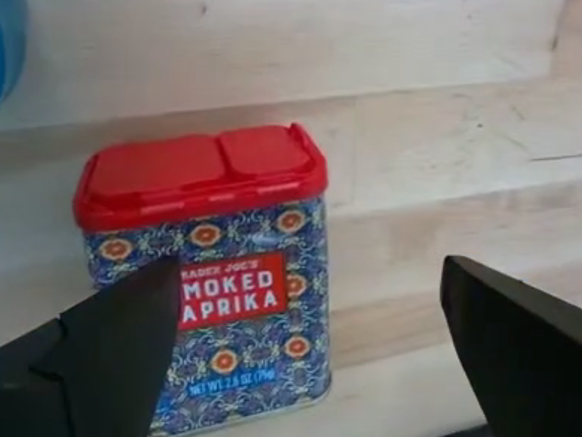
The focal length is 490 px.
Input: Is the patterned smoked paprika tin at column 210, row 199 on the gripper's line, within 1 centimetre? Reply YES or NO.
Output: NO
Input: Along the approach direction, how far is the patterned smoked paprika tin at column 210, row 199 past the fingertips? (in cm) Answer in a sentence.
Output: To be level with the patterned smoked paprika tin at column 210, row 199, the gripper must still advance 1.4 centimetres.
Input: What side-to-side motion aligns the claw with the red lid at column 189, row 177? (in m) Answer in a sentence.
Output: Laterally, the red lid at column 189, row 177 lies away from the gripper tips by 0.031 metres left.
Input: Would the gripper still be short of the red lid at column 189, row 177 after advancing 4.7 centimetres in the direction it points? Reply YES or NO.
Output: NO
